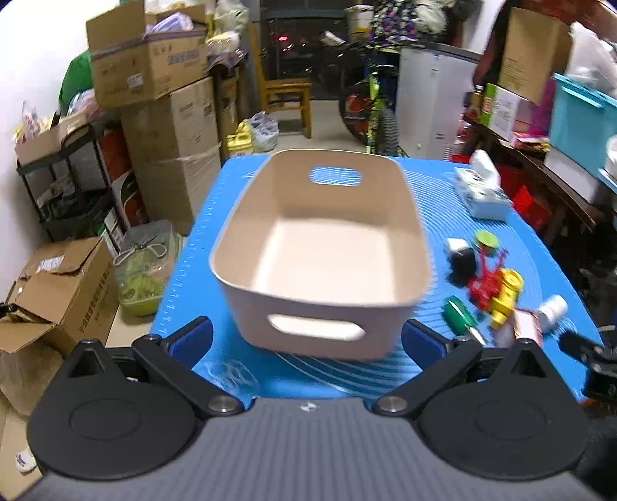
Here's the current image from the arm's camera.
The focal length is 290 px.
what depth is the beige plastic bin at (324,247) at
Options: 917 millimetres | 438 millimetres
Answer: 438 millimetres
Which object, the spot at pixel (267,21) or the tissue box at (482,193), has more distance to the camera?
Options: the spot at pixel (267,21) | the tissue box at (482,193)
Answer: the spot at pixel (267,21)
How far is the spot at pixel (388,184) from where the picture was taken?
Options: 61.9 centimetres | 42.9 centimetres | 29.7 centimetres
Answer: 42.9 centimetres
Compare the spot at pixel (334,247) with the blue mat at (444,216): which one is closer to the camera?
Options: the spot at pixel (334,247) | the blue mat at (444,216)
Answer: the spot at pixel (334,247)
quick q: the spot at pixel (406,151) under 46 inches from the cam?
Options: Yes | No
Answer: No
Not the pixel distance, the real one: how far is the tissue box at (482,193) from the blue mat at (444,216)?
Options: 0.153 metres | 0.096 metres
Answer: 0.096 metres
